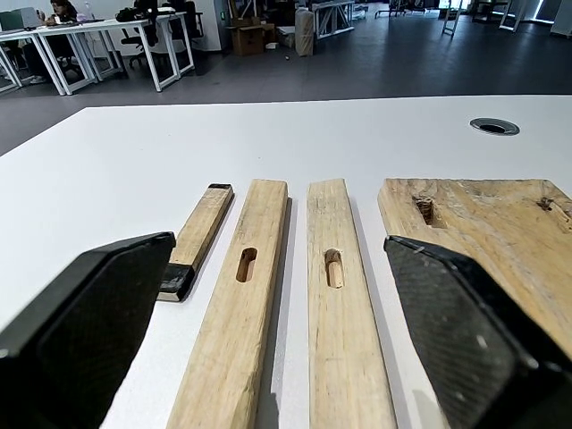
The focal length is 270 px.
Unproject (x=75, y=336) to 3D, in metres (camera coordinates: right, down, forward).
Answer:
(-0.042, 0.021, 0.053)

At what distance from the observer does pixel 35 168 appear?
0.35 metres

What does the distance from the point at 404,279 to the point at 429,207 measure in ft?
0.51

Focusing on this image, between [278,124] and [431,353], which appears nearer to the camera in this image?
[431,353]

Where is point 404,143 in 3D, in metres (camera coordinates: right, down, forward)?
(0.149, -0.111, 0.347)

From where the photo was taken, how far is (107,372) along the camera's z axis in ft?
0.20

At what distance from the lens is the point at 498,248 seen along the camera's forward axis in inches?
6.84

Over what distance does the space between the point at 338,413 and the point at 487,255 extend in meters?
0.13

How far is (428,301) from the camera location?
6.9 cm

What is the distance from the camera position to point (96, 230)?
0.25 meters

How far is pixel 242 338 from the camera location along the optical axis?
0.453 ft

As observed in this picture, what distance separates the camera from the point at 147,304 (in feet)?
0.26

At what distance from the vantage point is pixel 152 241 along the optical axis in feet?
0.27

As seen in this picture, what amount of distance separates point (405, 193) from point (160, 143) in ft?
1.10

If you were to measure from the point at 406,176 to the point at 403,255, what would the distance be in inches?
9.25

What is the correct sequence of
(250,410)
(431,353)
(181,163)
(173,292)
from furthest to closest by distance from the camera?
(181,163), (173,292), (250,410), (431,353)

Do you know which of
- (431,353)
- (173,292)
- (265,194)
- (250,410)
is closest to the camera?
(431,353)

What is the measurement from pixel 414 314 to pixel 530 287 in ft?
0.41

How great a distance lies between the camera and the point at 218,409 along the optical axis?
4.48 inches

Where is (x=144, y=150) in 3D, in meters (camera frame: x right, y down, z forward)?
(-0.196, -0.109, 0.371)

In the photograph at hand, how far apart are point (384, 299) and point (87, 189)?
0.33 metres

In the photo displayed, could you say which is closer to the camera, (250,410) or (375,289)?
(250,410)
